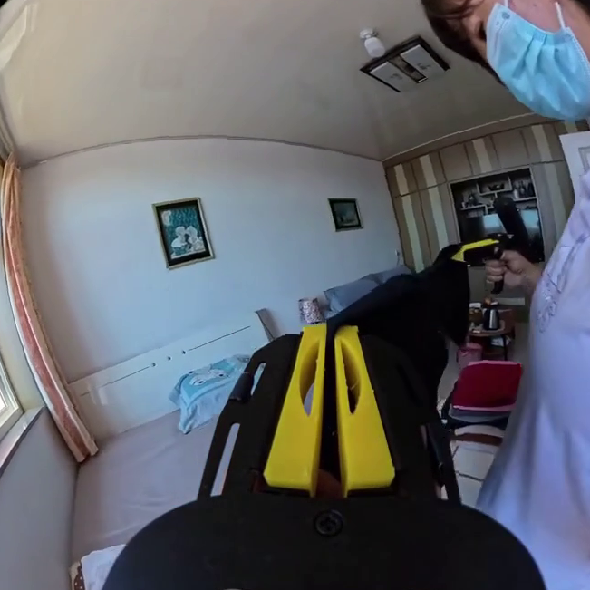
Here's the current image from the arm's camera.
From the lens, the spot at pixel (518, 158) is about 2640 mm away.
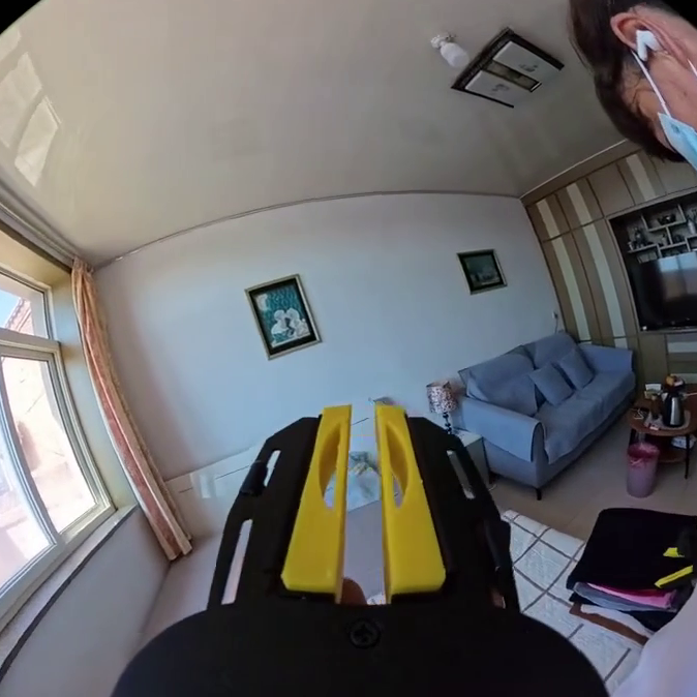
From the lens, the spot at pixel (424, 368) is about 2848 mm away.
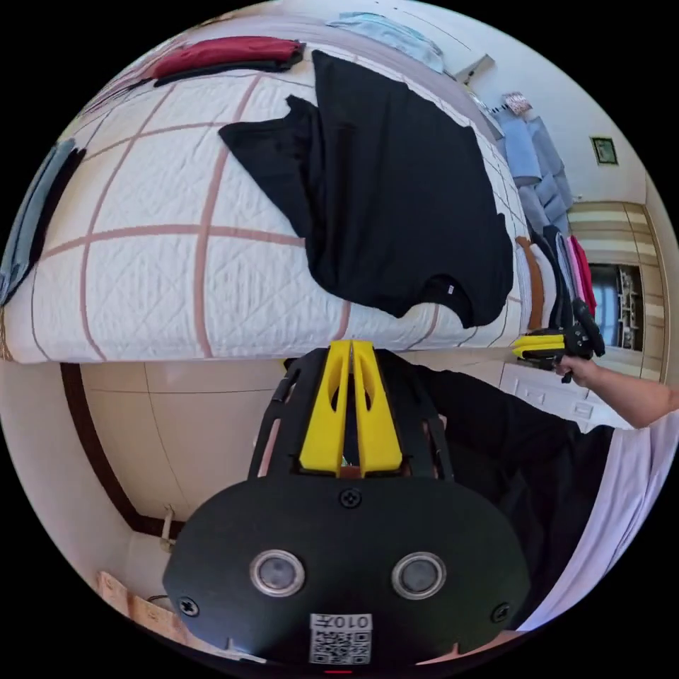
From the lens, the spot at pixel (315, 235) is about 242 mm away.
